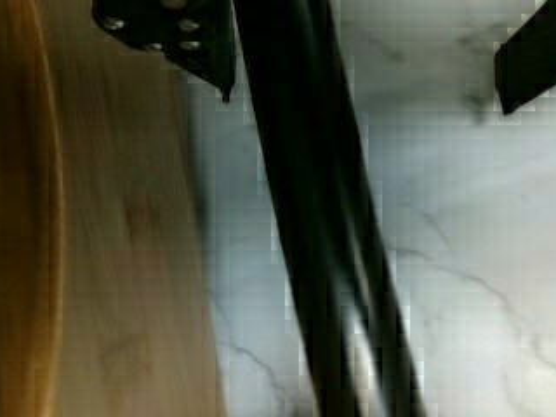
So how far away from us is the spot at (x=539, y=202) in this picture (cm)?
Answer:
approximately 18.7 cm
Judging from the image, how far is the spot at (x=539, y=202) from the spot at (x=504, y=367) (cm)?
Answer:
approximately 5.7 cm
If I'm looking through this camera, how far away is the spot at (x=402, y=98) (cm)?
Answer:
approximately 19.8 cm
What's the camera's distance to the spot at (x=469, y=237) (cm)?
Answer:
approximately 19.0 cm
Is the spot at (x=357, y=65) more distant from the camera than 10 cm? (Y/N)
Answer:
Y
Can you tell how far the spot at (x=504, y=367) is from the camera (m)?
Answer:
approximately 0.185 m
